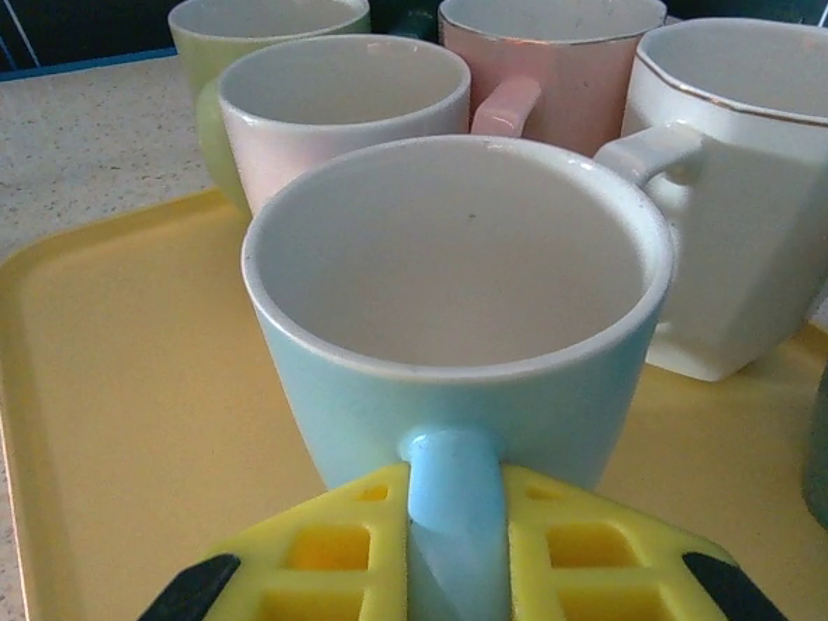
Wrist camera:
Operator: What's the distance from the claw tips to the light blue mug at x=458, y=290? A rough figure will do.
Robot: 73 mm
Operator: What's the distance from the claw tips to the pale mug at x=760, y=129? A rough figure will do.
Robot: 112 mm
